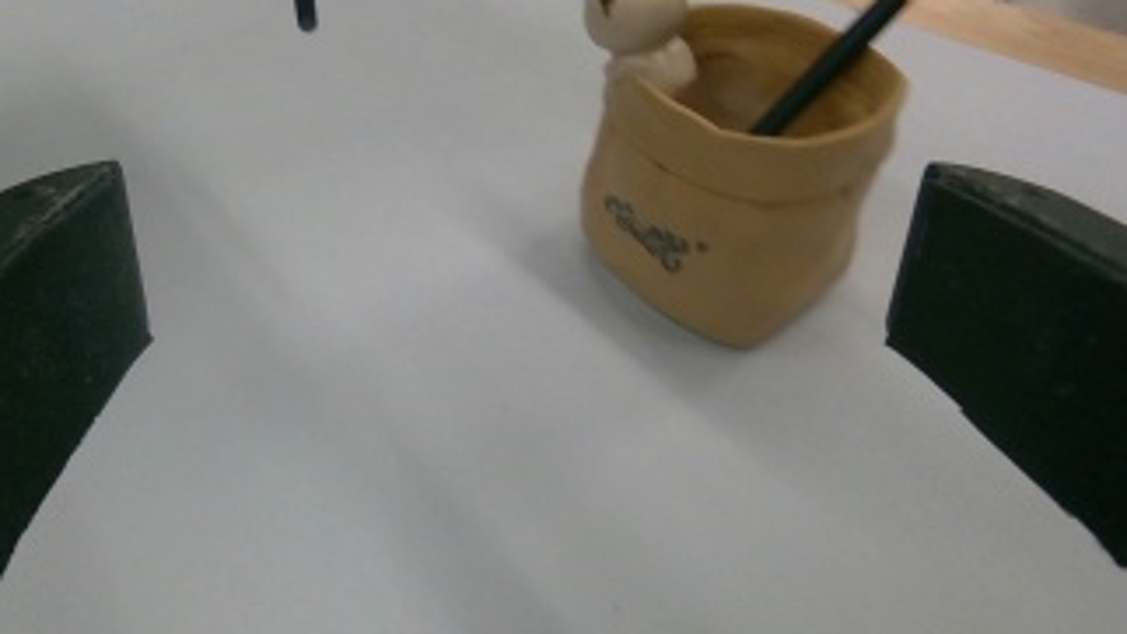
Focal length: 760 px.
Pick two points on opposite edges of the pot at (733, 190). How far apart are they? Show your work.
Real size ~ 9.4 cm
Edge pixels: (629, 286), (773, 10)
Apparent size = sqrt((773 - 629)**2 + (286 - 10)**2) = 311 px
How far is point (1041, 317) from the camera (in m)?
0.07
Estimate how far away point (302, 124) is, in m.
0.34
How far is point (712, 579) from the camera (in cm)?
17.7
